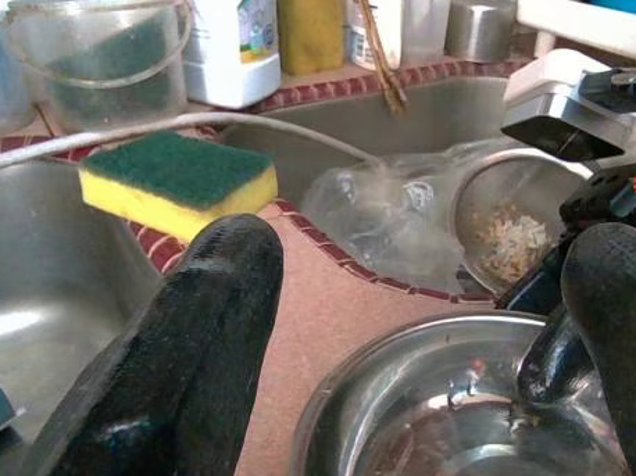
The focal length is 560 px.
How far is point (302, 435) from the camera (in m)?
0.17
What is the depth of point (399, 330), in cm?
21.0
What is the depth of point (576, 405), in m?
0.20
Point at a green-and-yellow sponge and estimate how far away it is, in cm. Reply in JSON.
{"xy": [170, 182], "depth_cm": 31.3}
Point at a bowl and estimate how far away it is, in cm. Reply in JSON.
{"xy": [420, 447], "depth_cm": 19.5}
